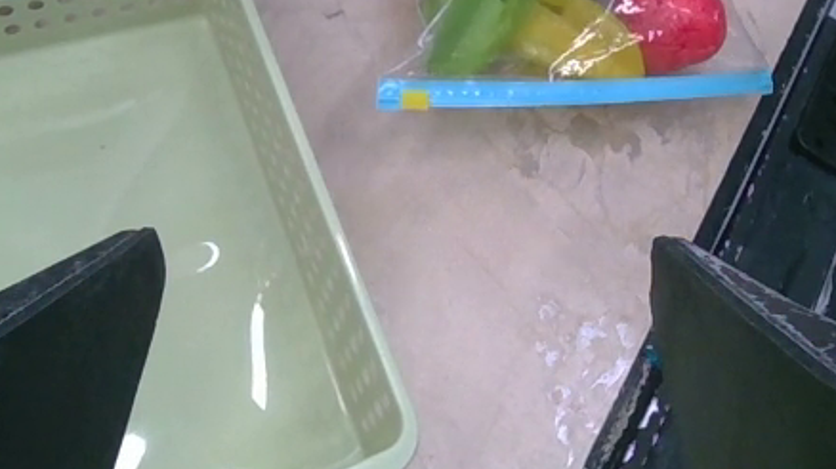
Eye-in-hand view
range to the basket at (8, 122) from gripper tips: 35.8 cm
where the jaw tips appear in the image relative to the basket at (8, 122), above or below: below
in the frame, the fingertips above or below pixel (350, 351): above
